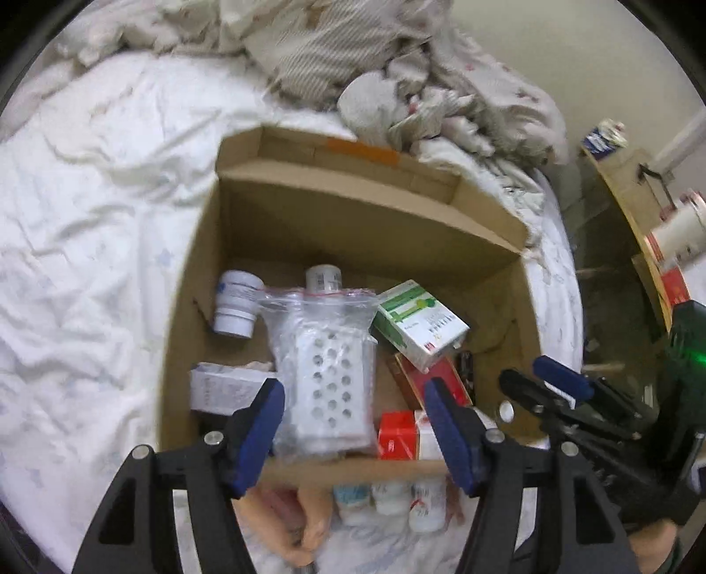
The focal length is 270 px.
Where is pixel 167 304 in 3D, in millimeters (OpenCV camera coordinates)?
(-166, -5, 200)

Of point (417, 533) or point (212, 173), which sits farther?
point (212, 173)

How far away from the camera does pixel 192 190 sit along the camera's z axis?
9.79 inches

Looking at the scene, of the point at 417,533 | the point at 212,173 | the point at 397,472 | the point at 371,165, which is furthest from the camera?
the point at 371,165

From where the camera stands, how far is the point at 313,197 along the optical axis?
182 millimetres

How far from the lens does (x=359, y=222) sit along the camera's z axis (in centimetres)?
20.7

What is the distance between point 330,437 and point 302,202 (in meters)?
0.17

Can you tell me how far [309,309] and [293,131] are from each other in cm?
24.3

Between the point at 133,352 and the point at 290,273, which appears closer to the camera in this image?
the point at 133,352

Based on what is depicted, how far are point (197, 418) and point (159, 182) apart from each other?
0.880ft

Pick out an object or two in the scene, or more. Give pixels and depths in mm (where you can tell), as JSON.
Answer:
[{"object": "cardboard box", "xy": [309, 212], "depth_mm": 195}, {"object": "green-and-white carton", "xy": [419, 324], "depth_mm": 231}, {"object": "zip bag", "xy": [324, 367], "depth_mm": 189}, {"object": "white bottle", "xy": [236, 304], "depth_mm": 197}, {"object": "bed", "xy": [88, 220]}]

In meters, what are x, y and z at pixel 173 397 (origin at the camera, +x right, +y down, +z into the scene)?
(-0.096, 0.046, 0.116)

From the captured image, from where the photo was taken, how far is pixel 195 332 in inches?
6.33

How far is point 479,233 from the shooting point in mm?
225

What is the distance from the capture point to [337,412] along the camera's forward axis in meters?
0.18

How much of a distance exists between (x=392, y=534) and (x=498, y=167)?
2.206ft

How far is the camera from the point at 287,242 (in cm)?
22.9

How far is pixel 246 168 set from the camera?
0.618 ft
